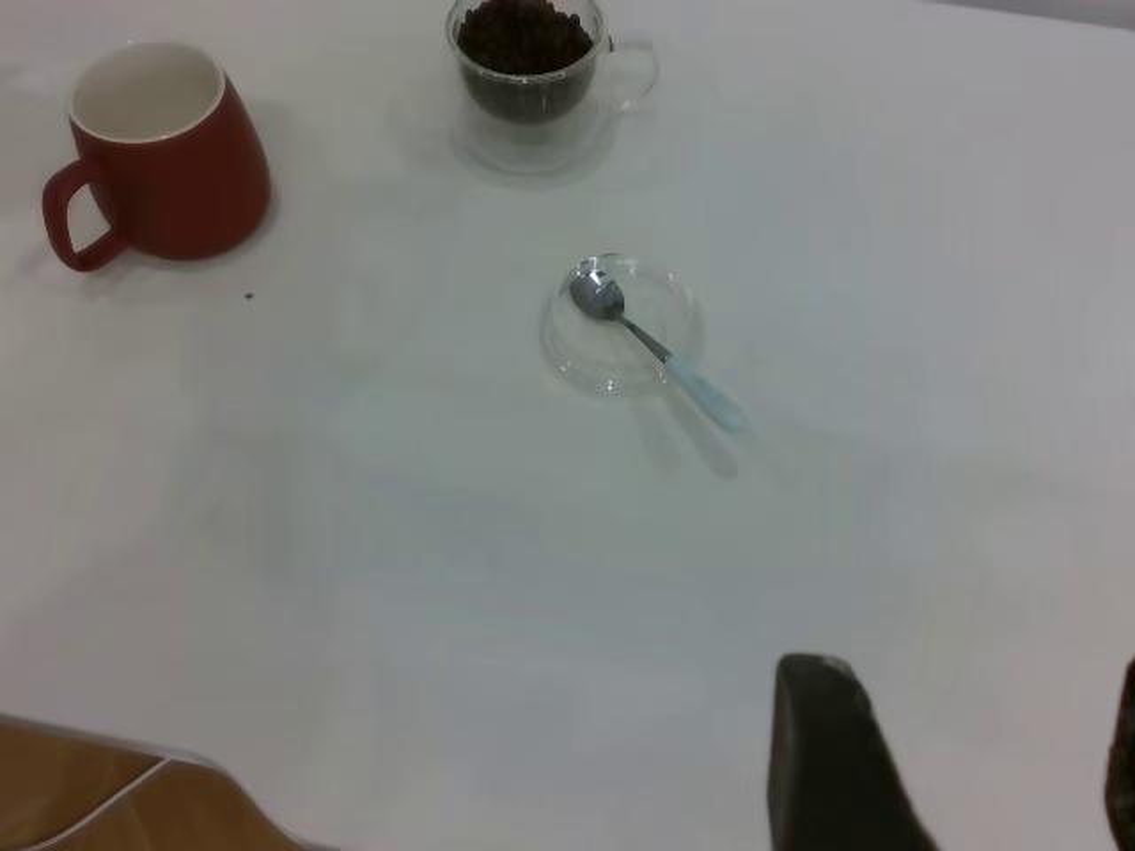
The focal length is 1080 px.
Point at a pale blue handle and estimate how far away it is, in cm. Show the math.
Location: (712, 399)
Opposite edges: (669, 358), (741, 430)
Size in the image = √((741 − 669)² + (430 − 358)²) = 102 px
True size ≈ 5.4 cm
Distance = focal length × true size / size in the image = 1080 × 5.4 / 102 = 57.2 cm
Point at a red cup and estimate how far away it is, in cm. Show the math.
Location: (171, 160)
Opposite edges: (140, 46), (162, 255)
Size in the image = √((162 − 140)² + (255 − 46)²) = 210 px
True size ≈ 10.6 cm
Distance = focal length × true size / size in the image = 1080 × 10.6 / 210 = 54.5 cm
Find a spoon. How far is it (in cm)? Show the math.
Location: (596, 293)
Opposite edges: (577, 275), (734, 431)
Size in the image = √((734 − 577)² + (431 − 275)²) = 221 px
True size ≈ 12.2 cm
Distance = focal length × true size / size in the image = 1080 × 12.2 / 221 = 59.6 cm
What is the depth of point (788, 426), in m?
0.543
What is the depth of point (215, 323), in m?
0.573
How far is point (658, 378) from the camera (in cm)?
55.7
